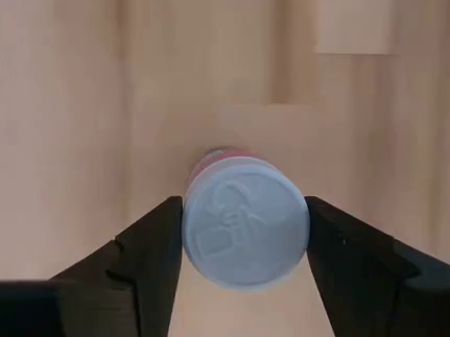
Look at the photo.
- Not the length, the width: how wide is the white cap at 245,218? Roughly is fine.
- It's about 3 centimetres across.
